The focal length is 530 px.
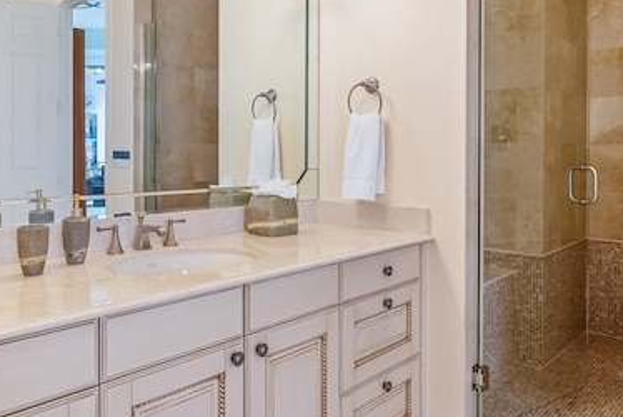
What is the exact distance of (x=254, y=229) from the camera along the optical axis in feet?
6.68

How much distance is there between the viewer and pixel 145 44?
1823 millimetres

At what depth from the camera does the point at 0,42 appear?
1.40 meters

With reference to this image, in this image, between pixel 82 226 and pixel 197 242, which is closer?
pixel 82 226

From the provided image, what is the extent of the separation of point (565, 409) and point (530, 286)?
1.65ft

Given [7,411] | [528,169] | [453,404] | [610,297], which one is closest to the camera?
[7,411]

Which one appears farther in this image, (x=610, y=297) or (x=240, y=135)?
(x=610, y=297)

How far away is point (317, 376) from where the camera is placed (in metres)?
1.62

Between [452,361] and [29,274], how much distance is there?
4.84 ft

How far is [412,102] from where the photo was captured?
2036mm

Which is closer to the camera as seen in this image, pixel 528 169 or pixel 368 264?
pixel 368 264

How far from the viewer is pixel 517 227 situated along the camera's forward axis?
2348 mm

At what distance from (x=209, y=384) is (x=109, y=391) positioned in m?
0.27

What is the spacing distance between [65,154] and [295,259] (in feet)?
2.56

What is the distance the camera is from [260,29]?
2248 millimetres

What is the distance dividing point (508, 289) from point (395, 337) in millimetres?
635

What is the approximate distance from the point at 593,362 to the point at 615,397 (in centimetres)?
42

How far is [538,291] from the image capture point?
8.62ft

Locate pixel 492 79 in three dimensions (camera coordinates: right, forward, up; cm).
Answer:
(68, 205, 50)

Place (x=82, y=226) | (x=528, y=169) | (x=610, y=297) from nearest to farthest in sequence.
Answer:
(x=82, y=226)
(x=528, y=169)
(x=610, y=297)

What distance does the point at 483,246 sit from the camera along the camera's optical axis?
2060 mm

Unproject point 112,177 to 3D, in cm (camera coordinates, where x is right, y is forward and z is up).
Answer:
(-67, 173, 10)

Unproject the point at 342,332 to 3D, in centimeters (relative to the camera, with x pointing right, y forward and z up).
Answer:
(9, 170, -37)
